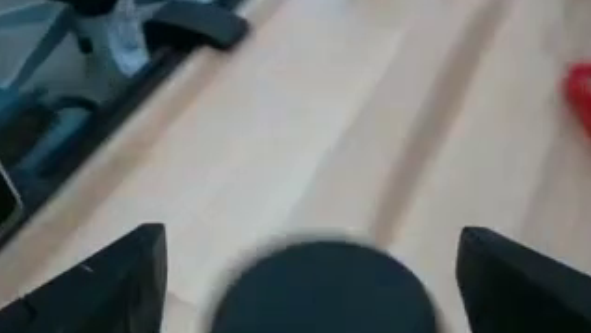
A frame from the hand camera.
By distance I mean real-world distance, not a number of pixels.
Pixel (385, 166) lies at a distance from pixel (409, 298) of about 157 millimetres.
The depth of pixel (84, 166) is 279 millimetres.
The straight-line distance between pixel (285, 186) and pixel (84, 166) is 96 millimetres.
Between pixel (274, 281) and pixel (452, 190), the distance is 159 millimetres.
